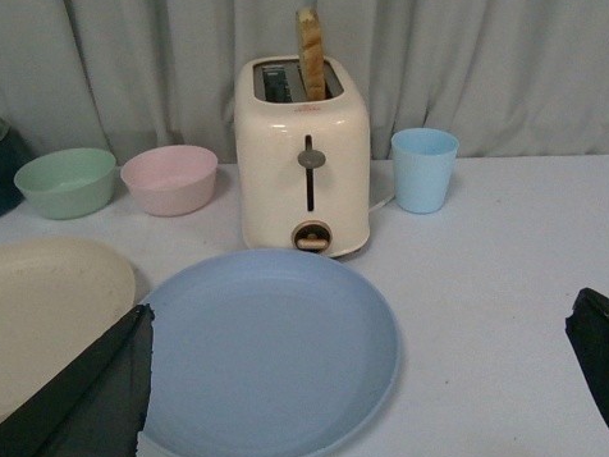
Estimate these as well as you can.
Query: Give the two-axis move, ignoring depth, that centers the gripper on the blue plate near (276, 343). Round it.
Result: Go 3 cm left and 26 cm down.
Query: Tell me how much farther the gripper must advance to line up with the blue plate near (276, 343). Round it.
Result: About 23 cm along the axis.
